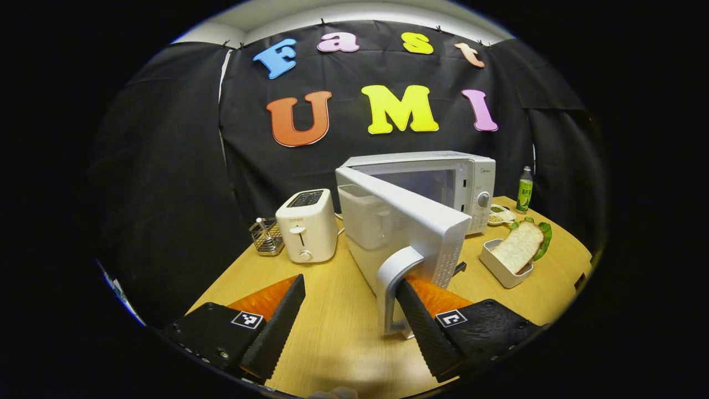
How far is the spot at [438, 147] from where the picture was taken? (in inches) 28.8
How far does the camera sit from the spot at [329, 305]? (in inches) 10.6
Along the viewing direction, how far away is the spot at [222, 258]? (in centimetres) 62.2
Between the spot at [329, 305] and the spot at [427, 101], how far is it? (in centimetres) 95.4
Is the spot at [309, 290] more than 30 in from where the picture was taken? No.
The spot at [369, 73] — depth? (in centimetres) 62.7
